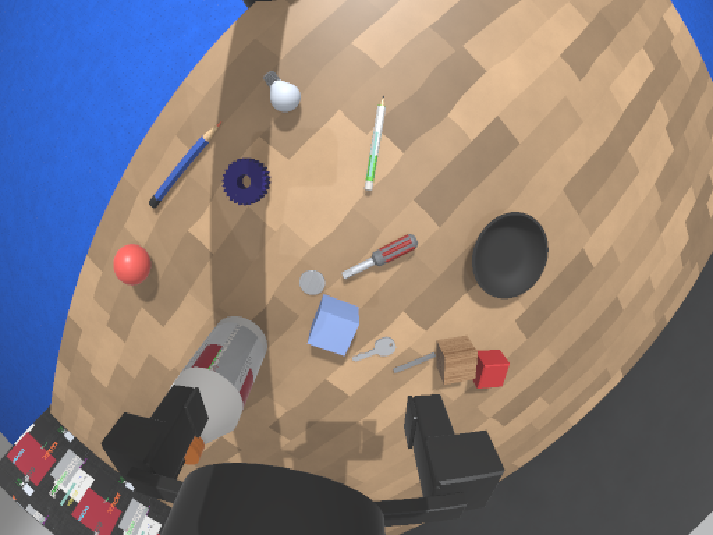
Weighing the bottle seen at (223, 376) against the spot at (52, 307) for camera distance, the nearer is the bottle seen at (223, 376).
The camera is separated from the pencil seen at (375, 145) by 0.254 m.
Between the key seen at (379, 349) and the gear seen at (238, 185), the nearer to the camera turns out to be the gear.
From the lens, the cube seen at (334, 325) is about 0.272 m away.
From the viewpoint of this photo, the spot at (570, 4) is 0.205 m away.
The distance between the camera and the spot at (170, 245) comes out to 0.283 m.
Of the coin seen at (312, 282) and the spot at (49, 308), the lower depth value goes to the coin seen at (312, 282).
